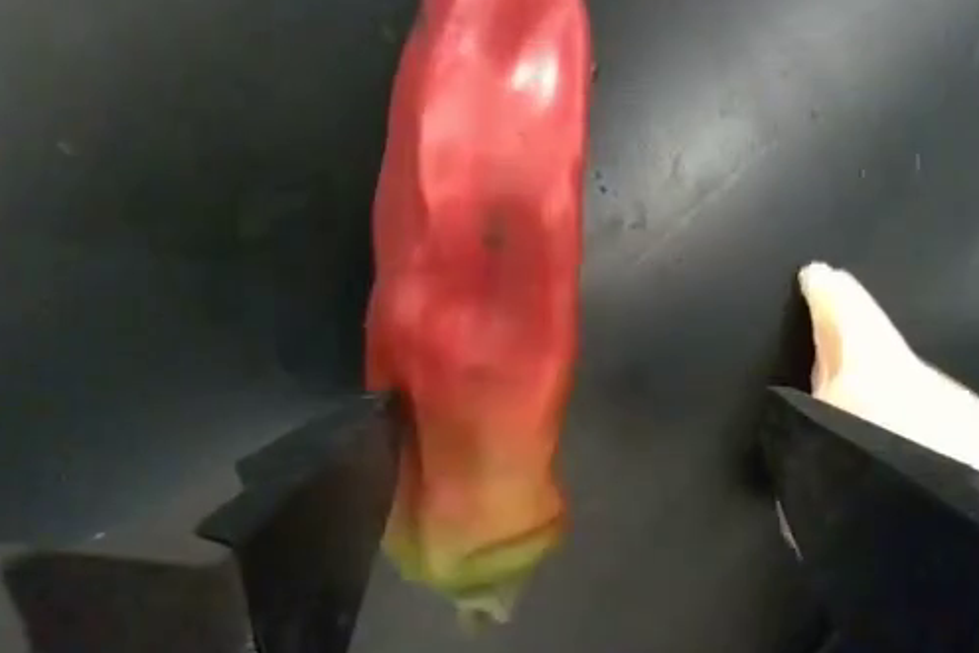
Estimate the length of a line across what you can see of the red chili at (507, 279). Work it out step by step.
Real span ≈ 3.1 cm
Edges: (378, 272), (577, 283)
Span in pixels = sqrt((577 - 378)^2 + (283 - 272)^2) = 199 px
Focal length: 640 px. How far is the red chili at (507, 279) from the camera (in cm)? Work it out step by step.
Depth = focal length * real span / span in pixels = 640 * 3.1 / 199 = 10.0 cm
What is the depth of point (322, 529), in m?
0.074
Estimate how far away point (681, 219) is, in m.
0.132
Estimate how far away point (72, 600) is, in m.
0.039
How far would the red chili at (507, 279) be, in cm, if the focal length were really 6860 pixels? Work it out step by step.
Depth = focal length * real span / span in pixels = 6860 * 3.1 / 199 = 106.9 cm
